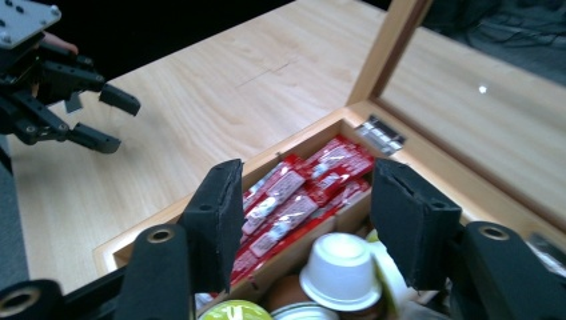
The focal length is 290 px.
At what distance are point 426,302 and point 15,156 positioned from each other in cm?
47.1

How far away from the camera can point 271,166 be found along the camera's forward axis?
23.5 centimetres

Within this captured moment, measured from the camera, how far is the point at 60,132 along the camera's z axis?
0.257m

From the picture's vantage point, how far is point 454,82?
38.3cm

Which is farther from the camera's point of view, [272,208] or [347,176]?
[347,176]

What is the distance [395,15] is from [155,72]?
0.370 meters

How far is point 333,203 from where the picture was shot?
0.229 meters

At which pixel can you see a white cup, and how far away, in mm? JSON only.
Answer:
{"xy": [343, 267], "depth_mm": 176}

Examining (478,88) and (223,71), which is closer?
(478,88)

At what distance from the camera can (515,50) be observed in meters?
1.422

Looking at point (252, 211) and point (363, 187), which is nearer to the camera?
point (252, 211)

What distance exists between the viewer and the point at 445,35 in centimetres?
149.8

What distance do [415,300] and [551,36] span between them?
1.946 metres

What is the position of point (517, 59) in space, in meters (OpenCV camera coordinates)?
(1.125, -0.483, 1.380)

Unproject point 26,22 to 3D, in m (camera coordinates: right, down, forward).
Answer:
(-0.214, -0.115, 0.241)

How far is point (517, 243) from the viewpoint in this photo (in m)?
0.061

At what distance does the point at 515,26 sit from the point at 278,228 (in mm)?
1992

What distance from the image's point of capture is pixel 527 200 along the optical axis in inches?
7.07
